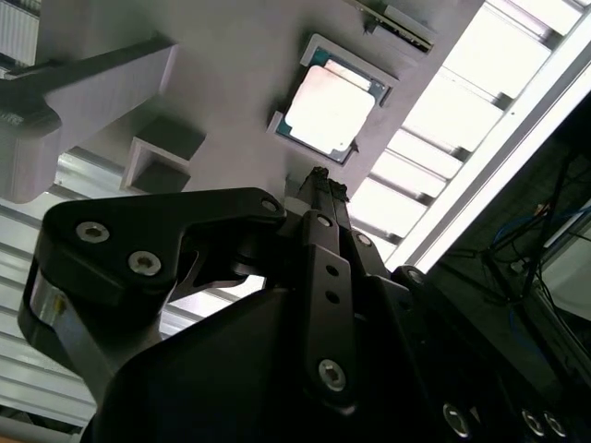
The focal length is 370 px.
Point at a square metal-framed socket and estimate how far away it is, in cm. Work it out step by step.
Location: (343, 87)
Edge pixels: (302, 152), (356, 56)
Span in the image = √((356 − 302)² + (152 − 56)²) = 110 px
Real span ≈ 6.3 cm
Depth = focal length × real span ÷ span in the image = 370 × 6.3 ÷ 110 = 21.2 cm
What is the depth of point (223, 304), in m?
0.330
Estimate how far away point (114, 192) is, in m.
0.276
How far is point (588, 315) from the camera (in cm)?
126.9
